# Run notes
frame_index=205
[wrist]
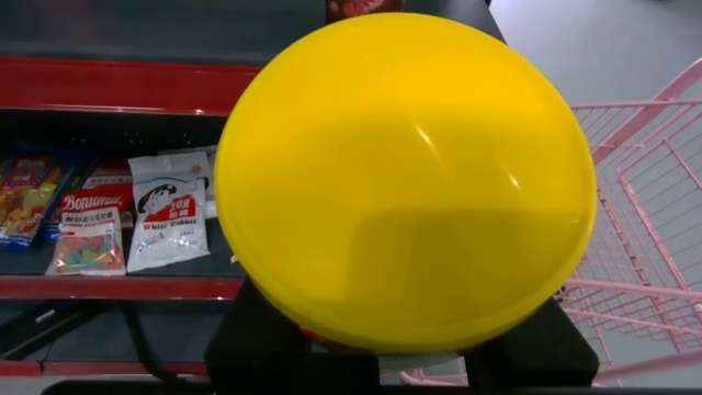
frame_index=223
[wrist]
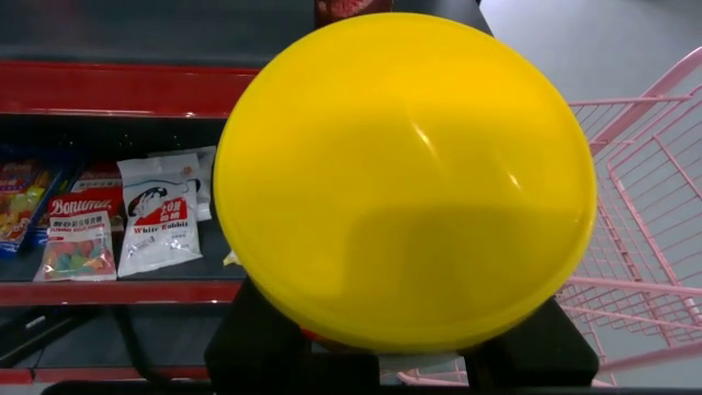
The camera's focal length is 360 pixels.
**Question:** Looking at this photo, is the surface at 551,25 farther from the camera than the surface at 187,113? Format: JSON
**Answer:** {"result": true}

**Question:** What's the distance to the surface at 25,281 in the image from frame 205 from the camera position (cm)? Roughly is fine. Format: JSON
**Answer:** {"result_cm": 60}

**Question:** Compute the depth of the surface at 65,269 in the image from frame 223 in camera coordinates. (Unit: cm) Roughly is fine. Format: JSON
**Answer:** {"result_cm": 59}

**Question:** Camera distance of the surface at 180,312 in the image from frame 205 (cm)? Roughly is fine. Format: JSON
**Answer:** {"result_cm": 95}

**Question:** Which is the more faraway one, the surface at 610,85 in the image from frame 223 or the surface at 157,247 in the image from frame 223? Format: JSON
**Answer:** {"result": "surface at 610,85 in the image from frame 223"}

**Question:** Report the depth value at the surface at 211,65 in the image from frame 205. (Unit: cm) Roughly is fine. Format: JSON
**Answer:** {"result_cm": 28}

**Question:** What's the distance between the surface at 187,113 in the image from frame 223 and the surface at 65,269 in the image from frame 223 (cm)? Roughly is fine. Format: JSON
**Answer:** {"result_cm": 49}

